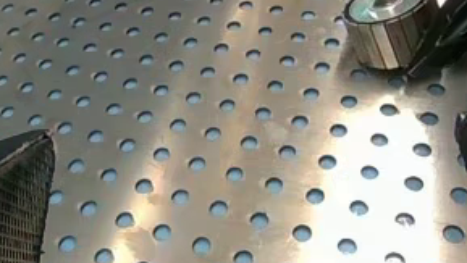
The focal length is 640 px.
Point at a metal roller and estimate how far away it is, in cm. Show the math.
Location: (390, 15)
Endpoints: (350, 39), (435, 11)
Size in the image = sqrt((435 - 350)**2 + (39 - 11)**2) = 89 px
Real size ~ 3.4 cm
Depth = focal length * real size / size in the image = 640 * 3.4 / 89 = 24.4 cm
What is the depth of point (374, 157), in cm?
22.8
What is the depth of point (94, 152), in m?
0.25
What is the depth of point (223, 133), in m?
0.25
